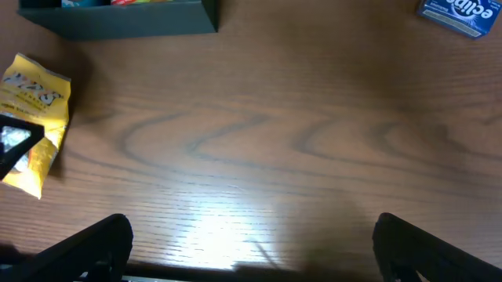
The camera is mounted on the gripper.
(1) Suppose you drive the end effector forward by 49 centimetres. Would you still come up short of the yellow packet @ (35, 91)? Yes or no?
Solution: no
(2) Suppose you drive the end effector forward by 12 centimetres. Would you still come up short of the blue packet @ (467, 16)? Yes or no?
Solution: yes
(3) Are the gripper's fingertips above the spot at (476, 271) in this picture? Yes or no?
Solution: yes
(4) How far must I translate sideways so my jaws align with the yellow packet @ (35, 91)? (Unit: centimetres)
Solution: left: 27 centimetres
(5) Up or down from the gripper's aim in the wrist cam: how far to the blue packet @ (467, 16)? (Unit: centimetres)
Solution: up: 8 centimetres
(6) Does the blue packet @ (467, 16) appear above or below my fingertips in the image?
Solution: above
